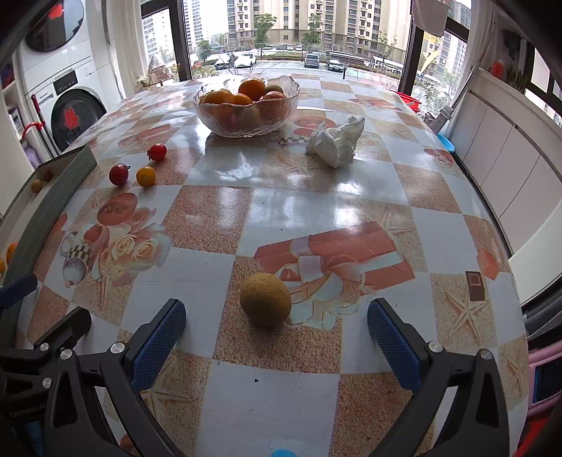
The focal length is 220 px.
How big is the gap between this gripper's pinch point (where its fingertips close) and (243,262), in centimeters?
3.1

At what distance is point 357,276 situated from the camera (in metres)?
0.123

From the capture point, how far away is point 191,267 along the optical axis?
0.128m

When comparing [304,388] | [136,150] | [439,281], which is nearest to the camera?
[304,388]

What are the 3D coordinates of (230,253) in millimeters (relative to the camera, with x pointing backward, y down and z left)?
(-133, 8, 28)

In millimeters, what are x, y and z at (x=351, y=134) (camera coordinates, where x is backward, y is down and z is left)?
(-175, -98, -71)

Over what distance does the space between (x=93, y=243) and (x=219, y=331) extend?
0.141 m

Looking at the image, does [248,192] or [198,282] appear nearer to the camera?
[198,282]

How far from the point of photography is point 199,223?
148mm

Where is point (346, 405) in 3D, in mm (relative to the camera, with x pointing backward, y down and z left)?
(-81, 83, -36)

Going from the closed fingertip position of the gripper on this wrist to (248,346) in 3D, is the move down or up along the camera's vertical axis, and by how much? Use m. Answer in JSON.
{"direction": "down", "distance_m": 0.018}

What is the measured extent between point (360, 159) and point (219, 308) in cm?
18.3

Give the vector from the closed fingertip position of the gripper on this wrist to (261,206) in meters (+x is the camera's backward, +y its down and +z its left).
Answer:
(-0.028, -0.062, 0.011)

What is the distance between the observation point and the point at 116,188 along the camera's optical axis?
18.0 centimetres

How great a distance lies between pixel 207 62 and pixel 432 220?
13.240ft

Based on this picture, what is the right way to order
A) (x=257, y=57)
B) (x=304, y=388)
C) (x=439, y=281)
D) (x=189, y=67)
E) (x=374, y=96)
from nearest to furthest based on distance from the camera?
(x=304, y=388) < (x=439, y=281) < (x=374, y=96) < (x=189, y=67) < (x=257, y=57)

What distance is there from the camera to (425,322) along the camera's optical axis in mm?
102

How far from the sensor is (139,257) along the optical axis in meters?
0.131

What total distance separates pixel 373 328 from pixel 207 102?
24.2 cm

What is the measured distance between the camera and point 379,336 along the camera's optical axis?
91 mm

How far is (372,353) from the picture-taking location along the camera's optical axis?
9.6cm

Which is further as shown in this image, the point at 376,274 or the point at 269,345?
the point at 376,274

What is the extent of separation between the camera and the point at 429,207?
156mm

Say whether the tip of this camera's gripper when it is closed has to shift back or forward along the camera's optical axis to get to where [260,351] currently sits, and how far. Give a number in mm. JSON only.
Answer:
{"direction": "back", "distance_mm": 29}

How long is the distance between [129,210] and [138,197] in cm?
1.6

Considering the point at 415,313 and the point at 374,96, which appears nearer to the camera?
the point at 415,313

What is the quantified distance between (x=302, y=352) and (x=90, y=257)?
0.176 meters
